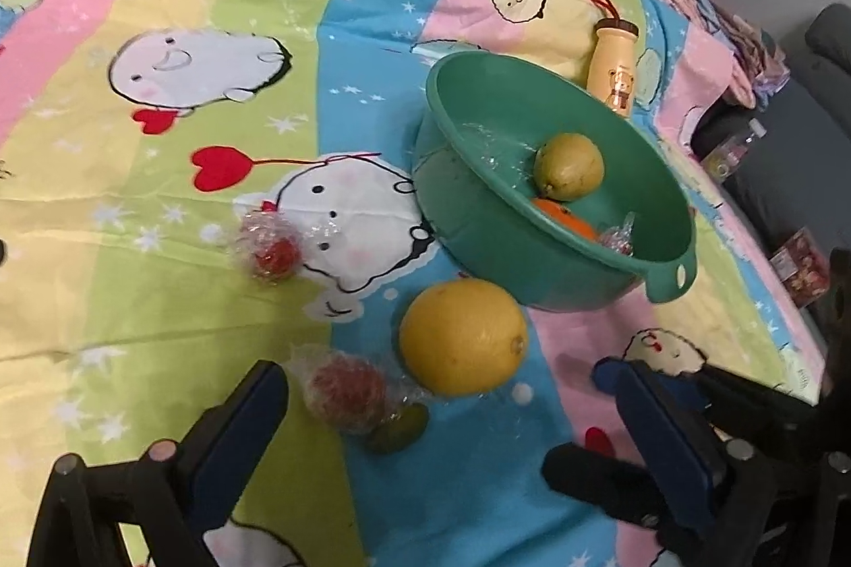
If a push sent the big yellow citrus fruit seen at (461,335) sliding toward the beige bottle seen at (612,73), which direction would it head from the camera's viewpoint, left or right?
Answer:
right
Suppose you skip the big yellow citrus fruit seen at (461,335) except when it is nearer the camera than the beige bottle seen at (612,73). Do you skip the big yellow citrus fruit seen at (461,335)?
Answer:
no
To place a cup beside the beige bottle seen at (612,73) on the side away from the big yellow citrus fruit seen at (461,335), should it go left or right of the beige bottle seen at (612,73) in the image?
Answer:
right
